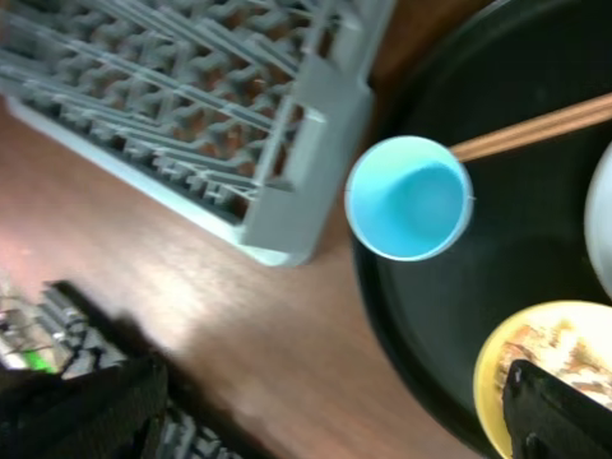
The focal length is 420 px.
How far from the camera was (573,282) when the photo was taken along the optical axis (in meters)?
0.276

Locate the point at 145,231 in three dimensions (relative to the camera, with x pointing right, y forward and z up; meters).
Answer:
(-0.183, 0.489, -0.002)

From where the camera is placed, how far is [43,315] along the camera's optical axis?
1.770 feet

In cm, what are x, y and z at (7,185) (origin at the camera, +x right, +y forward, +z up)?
(-44.6, 64.4, 6.6)

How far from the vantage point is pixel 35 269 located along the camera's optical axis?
598 millimetres

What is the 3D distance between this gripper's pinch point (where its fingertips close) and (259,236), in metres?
0.225

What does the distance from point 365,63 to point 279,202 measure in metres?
0.129

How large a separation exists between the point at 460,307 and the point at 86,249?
0.461m

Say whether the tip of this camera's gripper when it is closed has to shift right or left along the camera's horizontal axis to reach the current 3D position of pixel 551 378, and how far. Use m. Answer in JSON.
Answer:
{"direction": "right", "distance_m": 0.042}

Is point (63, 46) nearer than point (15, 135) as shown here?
Yes

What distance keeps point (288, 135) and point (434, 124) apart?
0.119 meters

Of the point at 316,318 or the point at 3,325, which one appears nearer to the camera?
the point at 316,318

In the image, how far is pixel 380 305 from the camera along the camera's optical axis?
338mm

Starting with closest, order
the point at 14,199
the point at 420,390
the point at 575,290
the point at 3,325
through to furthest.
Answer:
the point at 575,290 < the point at 420,390 < the point at 14,199 < the point at 3,325

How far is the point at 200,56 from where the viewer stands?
449mm

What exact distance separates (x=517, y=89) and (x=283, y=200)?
0.195 meters

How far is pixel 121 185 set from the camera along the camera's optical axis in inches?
20.28

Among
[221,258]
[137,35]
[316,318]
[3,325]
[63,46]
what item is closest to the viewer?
[316,318]

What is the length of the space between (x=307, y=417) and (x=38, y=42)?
22.53 inches

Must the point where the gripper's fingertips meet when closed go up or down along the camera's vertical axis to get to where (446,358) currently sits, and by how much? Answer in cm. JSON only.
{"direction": "down", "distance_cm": 6.6}

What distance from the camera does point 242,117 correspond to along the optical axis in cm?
41.3

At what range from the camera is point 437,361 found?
1.045 feet

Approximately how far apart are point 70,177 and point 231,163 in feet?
0.908

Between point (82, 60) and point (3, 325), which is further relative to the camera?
point (3, 325)

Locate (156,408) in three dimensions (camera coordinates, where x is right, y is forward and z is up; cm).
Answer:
(-3.3, 9.2, -3.9)

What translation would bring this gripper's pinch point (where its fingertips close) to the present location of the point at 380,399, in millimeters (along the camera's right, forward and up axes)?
(57, 247, -108)

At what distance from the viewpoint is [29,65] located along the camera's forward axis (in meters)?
0.560
